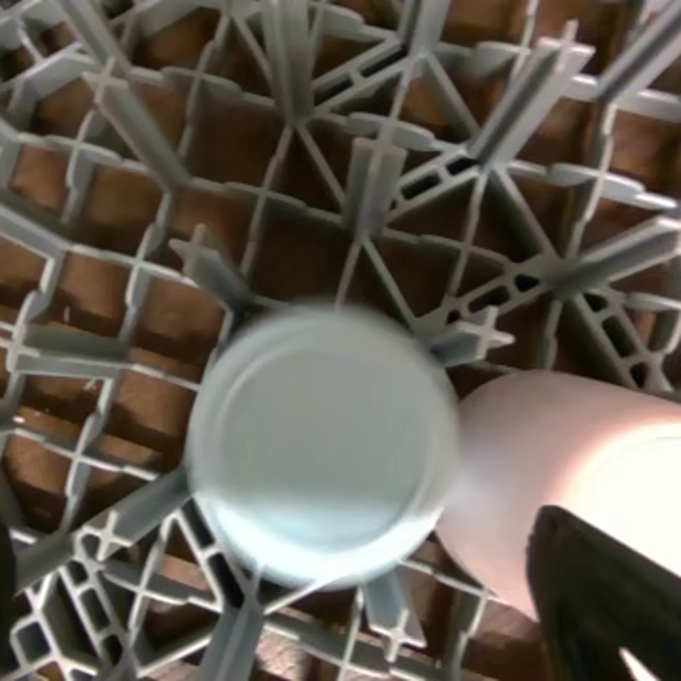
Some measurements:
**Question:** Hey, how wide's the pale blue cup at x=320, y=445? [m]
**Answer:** 0.060 meters

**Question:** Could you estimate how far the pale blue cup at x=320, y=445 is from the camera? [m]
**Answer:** 0.133 meters

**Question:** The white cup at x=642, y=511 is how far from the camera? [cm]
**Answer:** 12.1 centimeters

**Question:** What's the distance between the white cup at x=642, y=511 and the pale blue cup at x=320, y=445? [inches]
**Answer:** 2.6 inches

